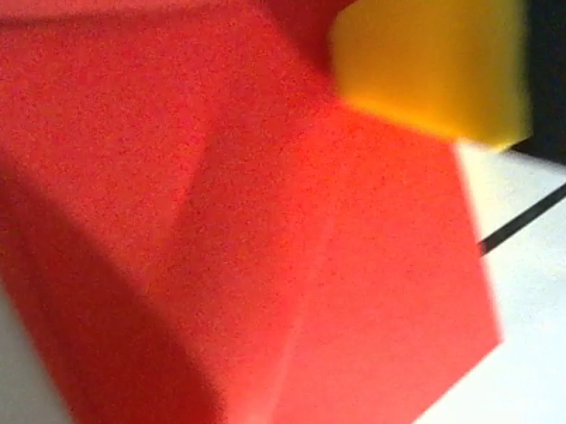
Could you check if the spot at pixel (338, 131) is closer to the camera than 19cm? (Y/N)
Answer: Y
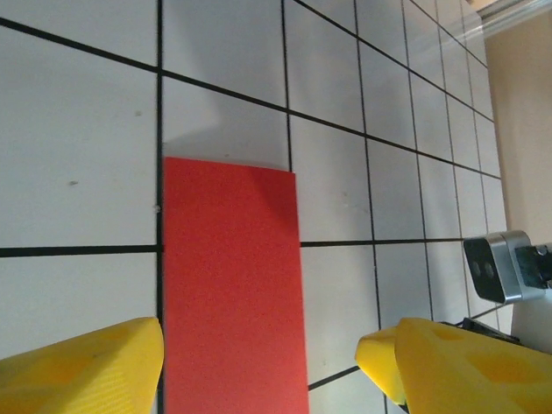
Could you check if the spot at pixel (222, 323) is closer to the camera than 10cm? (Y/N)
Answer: N
